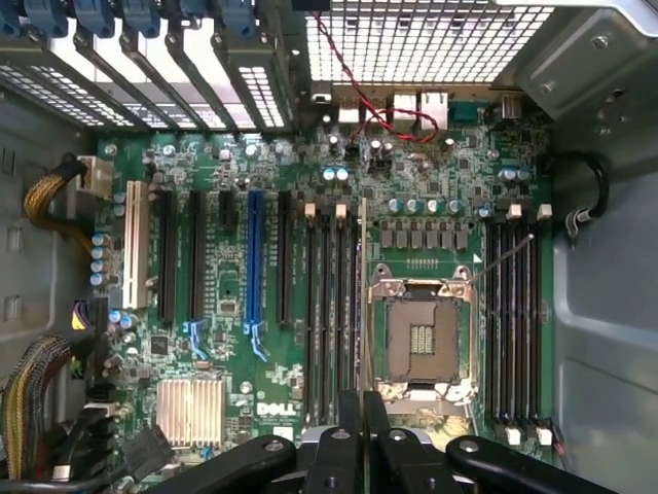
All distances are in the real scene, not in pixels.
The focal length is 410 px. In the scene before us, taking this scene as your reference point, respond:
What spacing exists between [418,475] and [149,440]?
206 millimetres

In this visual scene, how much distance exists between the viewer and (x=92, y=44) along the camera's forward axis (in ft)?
0.59

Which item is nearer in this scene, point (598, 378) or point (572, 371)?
point (598, 378)

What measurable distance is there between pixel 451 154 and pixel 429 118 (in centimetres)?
4.4

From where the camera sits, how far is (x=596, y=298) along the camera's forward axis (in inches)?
9.52

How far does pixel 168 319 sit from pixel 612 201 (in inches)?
11.35

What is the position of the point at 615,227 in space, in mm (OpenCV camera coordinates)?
(163, -14, 227)

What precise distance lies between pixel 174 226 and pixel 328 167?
11.6 centimetres

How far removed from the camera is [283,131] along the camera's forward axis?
284 mm

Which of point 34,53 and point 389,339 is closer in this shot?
point 34,53

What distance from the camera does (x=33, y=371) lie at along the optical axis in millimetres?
200

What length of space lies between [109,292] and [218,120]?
0.14 m

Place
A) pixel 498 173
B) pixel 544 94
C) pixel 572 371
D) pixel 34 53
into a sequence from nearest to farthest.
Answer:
1. pixel 34 53
2. pixel 544 94
3. pixel 572 371
4. pixel 498 173

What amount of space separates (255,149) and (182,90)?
7.3cm

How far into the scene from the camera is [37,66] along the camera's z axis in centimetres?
19.3

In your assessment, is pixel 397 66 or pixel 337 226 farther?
pixel 337 226

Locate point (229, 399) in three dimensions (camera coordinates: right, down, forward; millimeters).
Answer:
(-69, 103, 281)

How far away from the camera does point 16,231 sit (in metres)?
0.23

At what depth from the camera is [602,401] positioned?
0.755ft

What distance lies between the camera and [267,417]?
281 mm

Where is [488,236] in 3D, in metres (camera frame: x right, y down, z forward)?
(0.112, -0.011, 0.281)

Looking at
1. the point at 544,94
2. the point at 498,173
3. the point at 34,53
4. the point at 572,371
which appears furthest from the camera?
the point at 498,173

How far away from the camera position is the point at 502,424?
265mm
